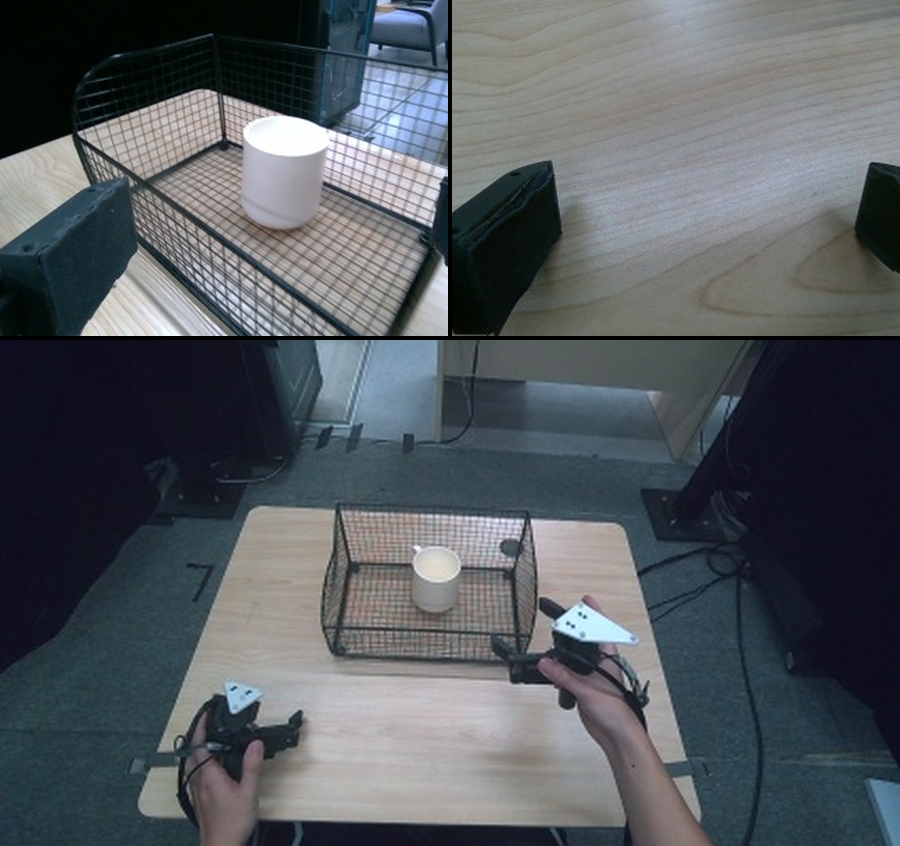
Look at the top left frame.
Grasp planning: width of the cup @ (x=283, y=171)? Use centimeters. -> The cup @ (x=283, y=171): about 7 centimeters.
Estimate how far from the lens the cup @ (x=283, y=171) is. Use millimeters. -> It's 264 millimeters away.
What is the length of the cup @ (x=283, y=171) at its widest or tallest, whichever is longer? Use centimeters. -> That's around 12 centimeters.
